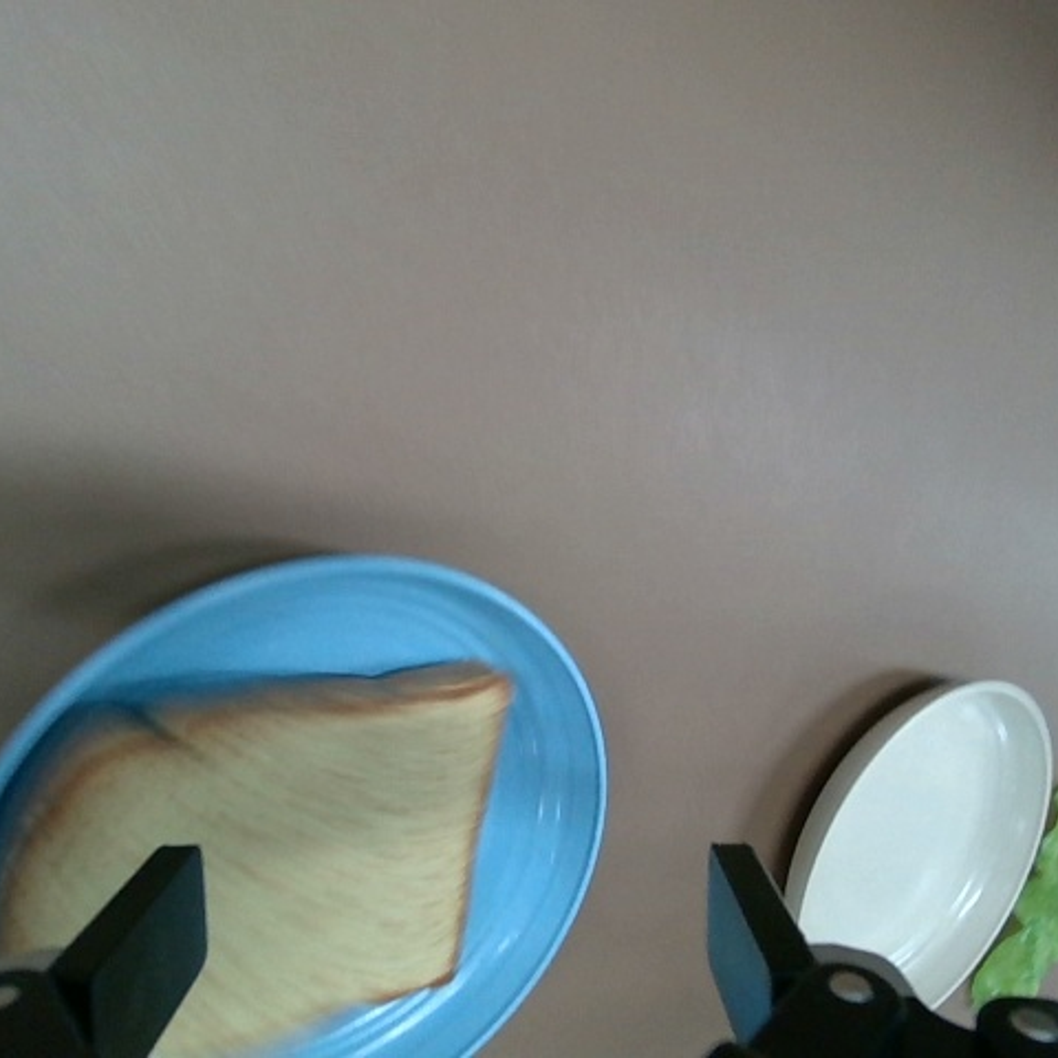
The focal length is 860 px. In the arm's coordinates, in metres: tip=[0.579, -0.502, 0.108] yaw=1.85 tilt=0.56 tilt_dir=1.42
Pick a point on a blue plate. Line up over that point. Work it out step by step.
Blue plate: at (366, 616)
Where the gripper would land: (299, 657)
Error right in the image ≈ 0.020 m
Error up in the image ≈ 0.009 m
Image right, in the arm's axes = (cos(yaw), sin(yaw)) = (cos(1.85), sin(1.85)) = (-0.276, 0.961)
Image up, in the arm's axes = (-sin(yaw), cos(yaw)) = (-0.961, -0.276)
Move = error right × image right + error up × image up = 0.020 × (-0.276, 0.961) + 0.009 × (-0.961, -0.276) = (-0.014, 0.017) m
Goal = tip + move = (0.579, -0.502) + (-0.014, 0.017) = (0.565, -0.485) m
Length of the move = √((-0.014)² + 0.017²) = 0.022 m
Lined up before moving (within 0.02 m)? 0.022 ≥ 0.02, so no
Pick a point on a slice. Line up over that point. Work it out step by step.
Slice: at (327, 794)
Where the gripper would land: (299, 657)
Error right in the image ≈ -0.001 m
Error up in the image ≈ -0.037 m
Image right, in the arm's axes = (cos(yaw), sin(yaw)) = (cos(1.85), sin(1.85)) = (-0.276, 0.961)
Image up, in the arm's axes = (-sin(yaw), cos(yaw)) = (-0.961, -0.276)
Move = error right × image right + error up × image up = -0.001 × (-0.276, 0.961) + (-0.037) × (-0.961, -0.276) = (0.036, 0.009) m
Goal = tip + move = (0.579, -0.502) + (0.036, 0.009) = (0.615, -0.493) m
Length of the move = √(0.036² + 0.009²) = 0.037 m
Lined up before moving (within 0.02 m)? 0.037 ≥ 0.02, so no
